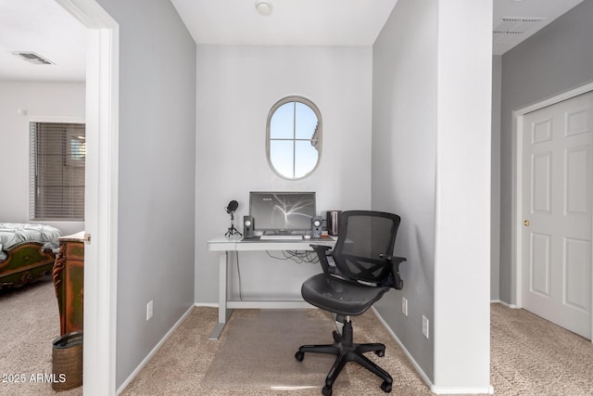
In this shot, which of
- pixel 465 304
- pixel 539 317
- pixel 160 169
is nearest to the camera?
pixel 465 304

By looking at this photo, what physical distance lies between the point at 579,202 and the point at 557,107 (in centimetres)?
87

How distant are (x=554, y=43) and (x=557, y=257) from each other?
6.26 ft

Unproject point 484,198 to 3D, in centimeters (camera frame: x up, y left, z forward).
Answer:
(-1, -111, 165)

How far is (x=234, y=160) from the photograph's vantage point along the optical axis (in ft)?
9.52

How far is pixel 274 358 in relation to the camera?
1.96 meters

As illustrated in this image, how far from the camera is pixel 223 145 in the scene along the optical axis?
2902mm

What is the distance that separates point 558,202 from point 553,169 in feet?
1.01

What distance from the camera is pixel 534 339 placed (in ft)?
7.27

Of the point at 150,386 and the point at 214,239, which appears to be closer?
the point at 150,386

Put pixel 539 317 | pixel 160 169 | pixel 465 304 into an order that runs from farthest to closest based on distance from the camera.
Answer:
1. pixel 539 317
2. pixel 160 169
3. pixel 465 304

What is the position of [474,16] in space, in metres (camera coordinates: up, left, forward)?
(1.07, -1.05, 1.63)

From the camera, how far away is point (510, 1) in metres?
2.21

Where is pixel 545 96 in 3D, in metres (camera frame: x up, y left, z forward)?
(0.92, -2.27, 2.54)

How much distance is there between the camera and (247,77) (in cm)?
290

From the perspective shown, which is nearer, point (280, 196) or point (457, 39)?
point (457, 39)

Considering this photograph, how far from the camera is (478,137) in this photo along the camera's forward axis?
165 centimetres

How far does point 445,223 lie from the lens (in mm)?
1641

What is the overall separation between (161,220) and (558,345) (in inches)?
126

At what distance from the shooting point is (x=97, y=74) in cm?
150

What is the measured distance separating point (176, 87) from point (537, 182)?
347 centimetres

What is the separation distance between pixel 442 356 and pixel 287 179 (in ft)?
6.41

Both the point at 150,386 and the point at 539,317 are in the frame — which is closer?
the point at 150,386
